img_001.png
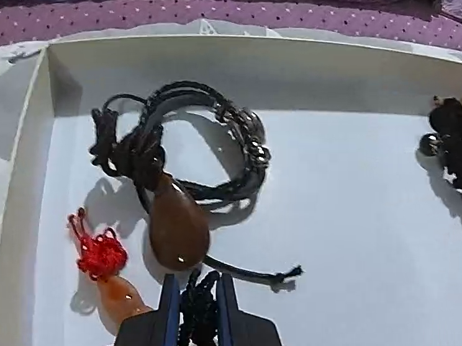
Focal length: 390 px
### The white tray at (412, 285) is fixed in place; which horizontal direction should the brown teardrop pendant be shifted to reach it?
right

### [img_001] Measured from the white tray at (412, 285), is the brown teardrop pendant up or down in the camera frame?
up

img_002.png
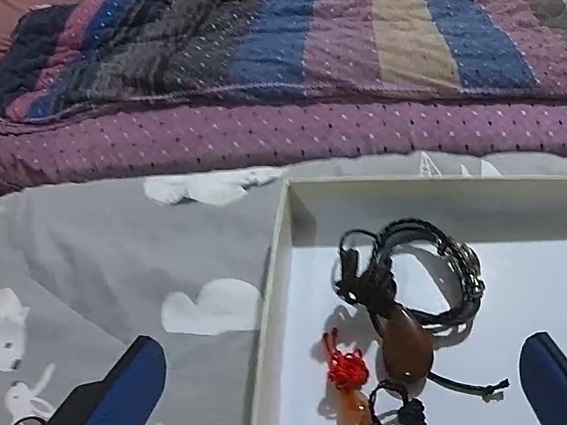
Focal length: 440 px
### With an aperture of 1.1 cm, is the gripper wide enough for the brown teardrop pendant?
no

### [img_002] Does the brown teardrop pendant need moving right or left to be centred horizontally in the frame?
left

